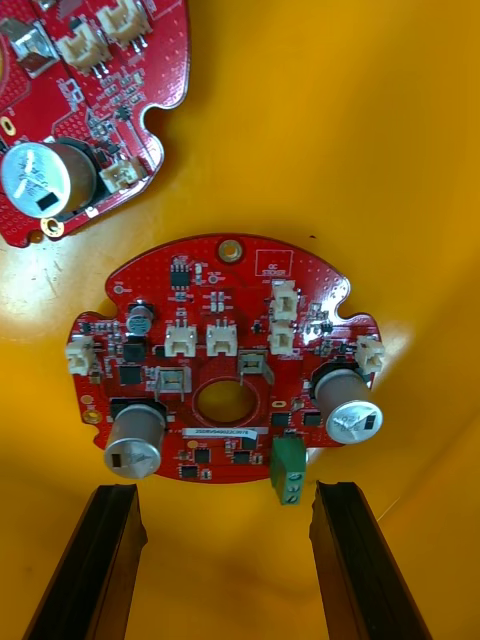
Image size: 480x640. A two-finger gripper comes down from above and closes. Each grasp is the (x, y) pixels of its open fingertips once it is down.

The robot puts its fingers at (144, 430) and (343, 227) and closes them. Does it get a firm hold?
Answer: No

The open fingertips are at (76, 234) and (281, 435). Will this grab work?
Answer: No

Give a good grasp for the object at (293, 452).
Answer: [[165, 462], [249, 201]]

